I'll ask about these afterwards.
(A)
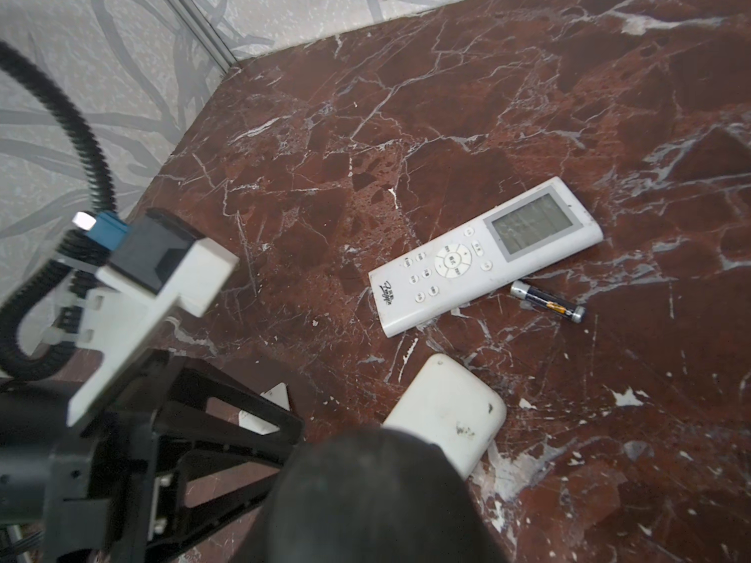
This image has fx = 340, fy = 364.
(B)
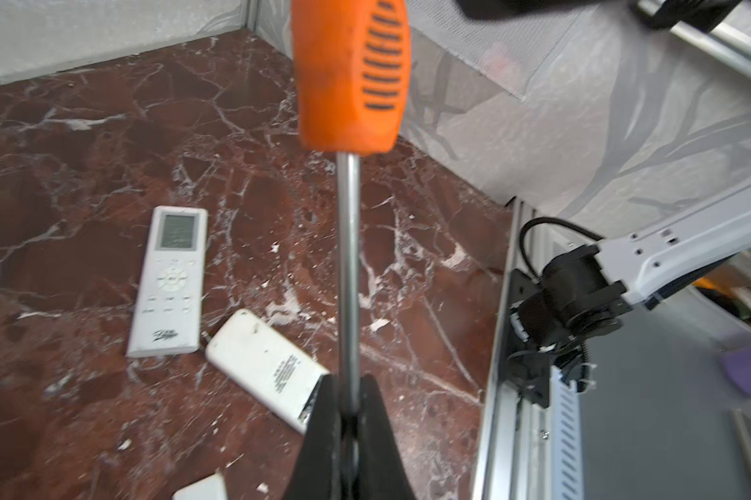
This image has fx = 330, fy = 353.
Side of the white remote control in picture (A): right.
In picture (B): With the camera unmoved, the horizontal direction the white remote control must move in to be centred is right.
